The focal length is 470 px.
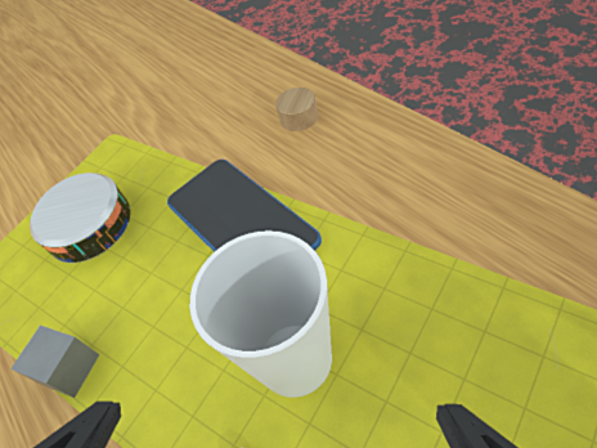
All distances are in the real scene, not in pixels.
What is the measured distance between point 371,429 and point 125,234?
27.5 centimetres

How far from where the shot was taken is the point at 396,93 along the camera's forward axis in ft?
5.239

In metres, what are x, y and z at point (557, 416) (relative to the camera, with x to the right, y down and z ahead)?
(0.153, 0.114, 0.285)

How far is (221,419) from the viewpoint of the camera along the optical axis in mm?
320

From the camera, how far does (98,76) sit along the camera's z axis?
0.610m

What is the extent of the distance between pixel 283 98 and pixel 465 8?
1625mm

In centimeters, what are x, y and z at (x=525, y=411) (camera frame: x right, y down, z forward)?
(13.7, 11.3, 29.0)

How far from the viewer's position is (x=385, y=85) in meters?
1.631

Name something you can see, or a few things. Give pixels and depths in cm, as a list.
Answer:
- cube [55,361]: 33.0 cm
- can [80,218]: 41.1 cm
- cylinder [297,108]: 45.9 cm
- phone [234,207]: 41.9 cm
- cup [266,310]: 32.6 cm

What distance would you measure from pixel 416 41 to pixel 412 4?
0.817 feet

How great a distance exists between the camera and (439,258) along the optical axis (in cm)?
36.1

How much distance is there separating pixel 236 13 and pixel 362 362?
6.863 feet

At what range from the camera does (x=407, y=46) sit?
5.684ft

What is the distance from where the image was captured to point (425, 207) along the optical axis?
15.41 inches

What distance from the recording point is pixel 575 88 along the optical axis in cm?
145.6
